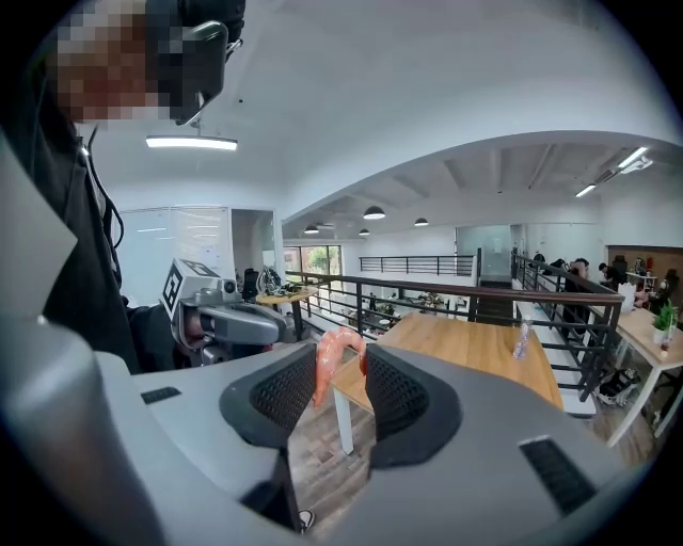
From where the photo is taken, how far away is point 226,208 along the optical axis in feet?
7.337

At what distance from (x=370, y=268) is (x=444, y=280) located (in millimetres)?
3318

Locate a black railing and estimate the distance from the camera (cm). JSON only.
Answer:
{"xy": [448, 291], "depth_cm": 104.7}

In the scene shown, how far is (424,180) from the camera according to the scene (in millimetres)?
3928

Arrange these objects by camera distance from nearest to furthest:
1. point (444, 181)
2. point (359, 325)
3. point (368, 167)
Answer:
point (368, 167), point (359, 325), point (444, 181)

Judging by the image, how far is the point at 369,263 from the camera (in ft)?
24.950

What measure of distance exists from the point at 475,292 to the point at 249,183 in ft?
11.003

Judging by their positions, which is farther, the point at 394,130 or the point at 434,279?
the point at 434,279

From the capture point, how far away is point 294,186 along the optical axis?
2.528 m

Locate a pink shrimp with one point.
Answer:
(331, 364)

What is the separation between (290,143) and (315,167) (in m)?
0.909

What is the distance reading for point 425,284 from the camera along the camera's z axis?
122.9 centimetres

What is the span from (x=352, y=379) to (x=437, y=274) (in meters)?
5.989

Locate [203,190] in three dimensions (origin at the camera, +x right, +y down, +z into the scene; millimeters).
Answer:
(-2177, -1256, 1936)

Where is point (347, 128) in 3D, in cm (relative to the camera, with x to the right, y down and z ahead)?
(7.0, -163.6, 151.6)

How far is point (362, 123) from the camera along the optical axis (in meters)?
1.357

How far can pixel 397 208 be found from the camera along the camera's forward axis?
5.411 meters

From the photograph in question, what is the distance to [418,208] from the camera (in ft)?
17.410

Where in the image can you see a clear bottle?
(521, 339)

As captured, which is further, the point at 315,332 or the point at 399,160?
the point at 315,332

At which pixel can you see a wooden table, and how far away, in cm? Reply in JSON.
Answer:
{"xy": [470, 346], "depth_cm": 66.4}
